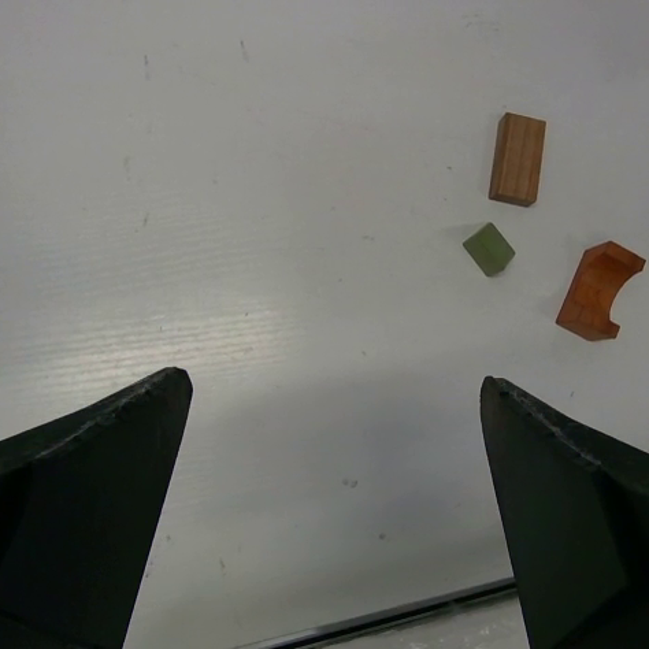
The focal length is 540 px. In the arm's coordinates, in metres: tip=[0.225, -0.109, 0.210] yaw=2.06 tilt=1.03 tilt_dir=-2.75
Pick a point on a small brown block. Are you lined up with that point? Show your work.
Small brown block: pixel (515, 162)
Going straight down, the gripper lands at: (292, 392)
Gap right in the image: about 0.147 m
Gap up in the image: about 0.159 m
Image right, in the arm's axes = (cos(yaw), sin(yaw)) = (cos(2.06), sin(2.06)) = (-0.470, 0.883)
Image up, in the arm's axes = (-sin(yaw), cos(yaw)) = (-0.883, -0.470)
Move = gap right * image right + gap up * image up = 0.147 * (-0.470, 0.883) + 0.159 * (-0.883, -0.470) = (-0.209, 0.055) m
Goal = tip + move = (0.225, -0.109) + (-0.209, 0.055) = (0.016, -0.054) m
Distance to move = sqrt((-0.209)^2 + 0.055^2) = 0.216 m
Lined up (within 0.02 m)? 0.216 >= 0.02, so no
